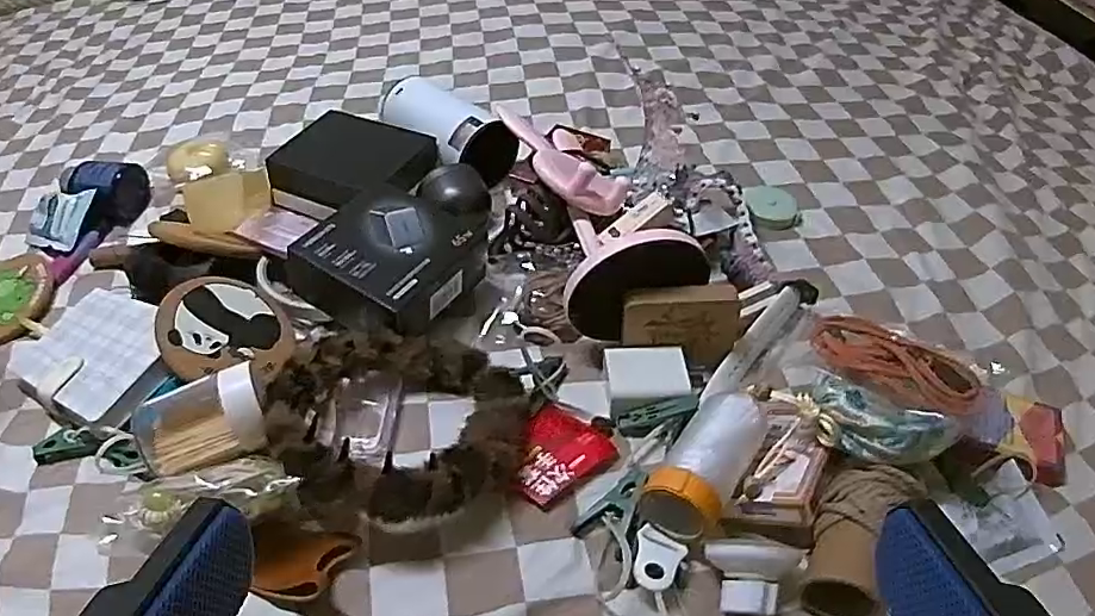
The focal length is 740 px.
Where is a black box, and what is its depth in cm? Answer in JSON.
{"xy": [393, 262], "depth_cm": 46.9}
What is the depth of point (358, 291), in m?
0.449
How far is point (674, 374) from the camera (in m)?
0.451
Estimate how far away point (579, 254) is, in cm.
52.7
